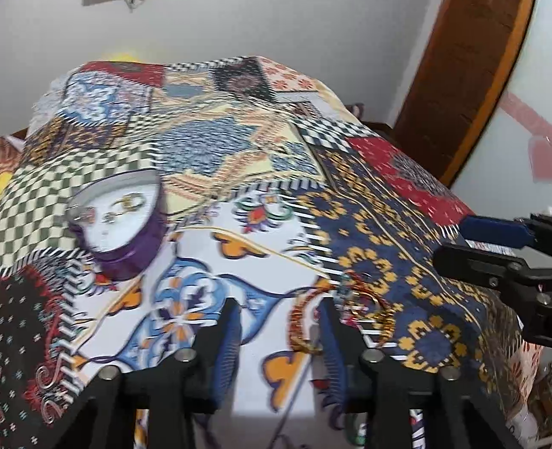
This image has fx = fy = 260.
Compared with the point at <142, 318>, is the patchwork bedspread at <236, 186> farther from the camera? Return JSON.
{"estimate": true}
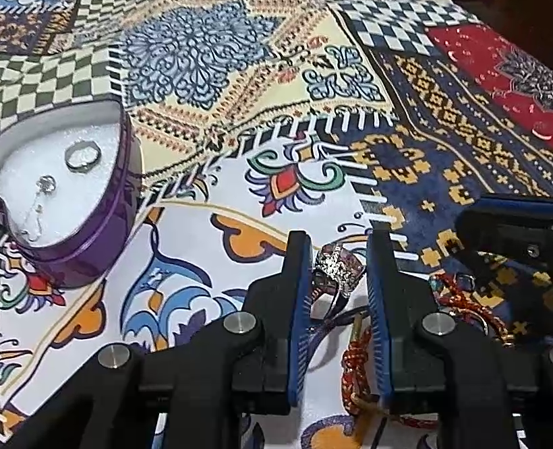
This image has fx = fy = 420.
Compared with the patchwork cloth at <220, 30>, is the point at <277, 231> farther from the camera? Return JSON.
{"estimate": false}
